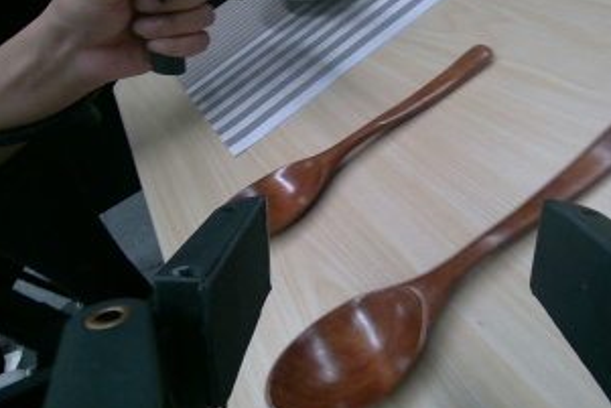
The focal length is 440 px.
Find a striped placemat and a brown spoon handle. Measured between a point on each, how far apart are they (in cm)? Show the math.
Striped placemat: pixel (289, 45), depth ≈ 38.3 cm
Brown spoon handle: pixel (478, 57), depth ≈ 25.4 cm
Offset in the image plane ≈ 13.8 cm
Depth offset = 38.3 − 25.4 = 12.9 cm
Straight-line distance = √(offset in the image plane² + depth offset²) = √(13.8² + 12.9²) = 18.9 cm
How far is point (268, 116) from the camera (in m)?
0.321
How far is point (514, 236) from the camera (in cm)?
17.5
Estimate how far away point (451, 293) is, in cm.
17.6
